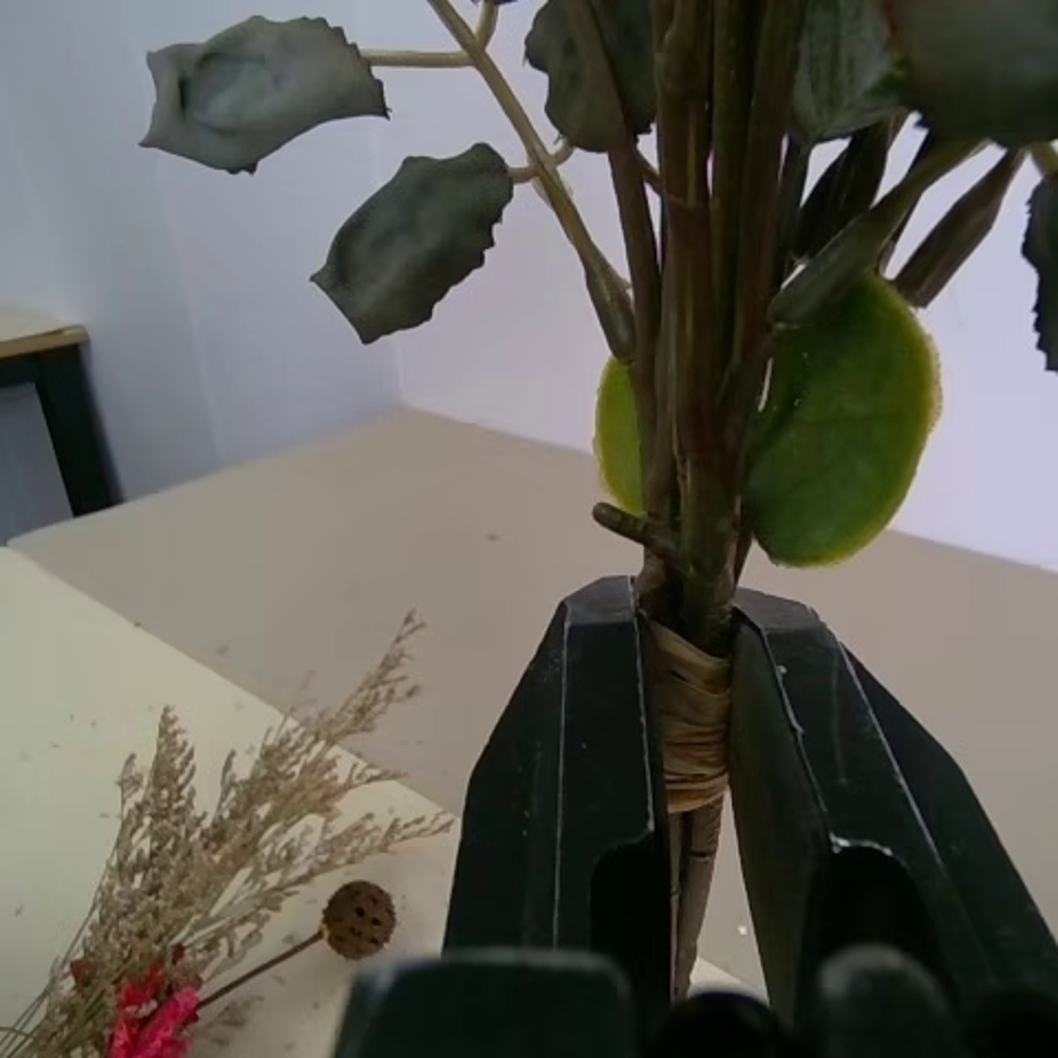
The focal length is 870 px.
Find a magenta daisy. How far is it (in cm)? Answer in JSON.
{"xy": [135, 1019], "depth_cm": 26.3}
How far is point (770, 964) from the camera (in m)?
0.073
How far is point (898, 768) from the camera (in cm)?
6.8
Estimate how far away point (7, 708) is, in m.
0.468
